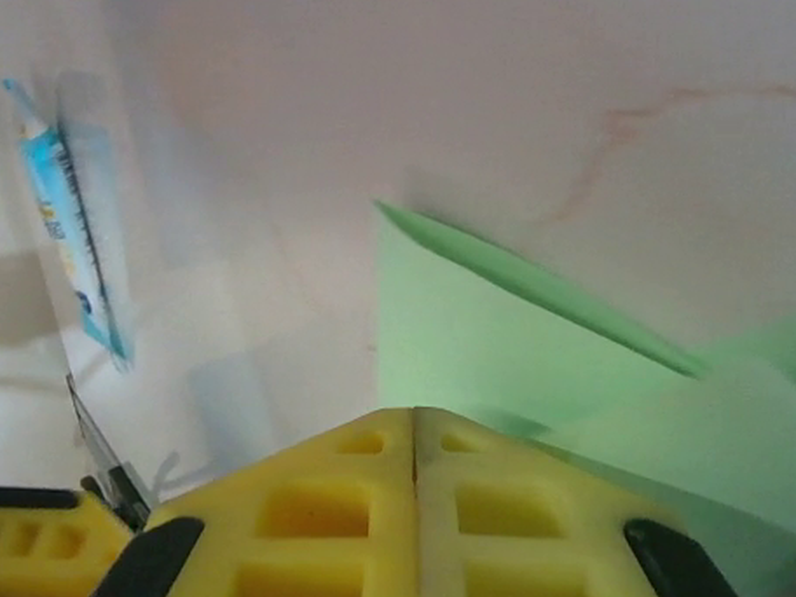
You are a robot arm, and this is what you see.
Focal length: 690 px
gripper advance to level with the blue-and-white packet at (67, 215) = 26.1 cm
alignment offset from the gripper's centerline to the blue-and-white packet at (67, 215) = Left: 19.0 cm and down: 10.6 cm
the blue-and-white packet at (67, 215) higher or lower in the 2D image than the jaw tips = Higher
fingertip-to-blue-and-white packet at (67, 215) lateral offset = Left: 19.0 cm
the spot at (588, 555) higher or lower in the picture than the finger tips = Lower
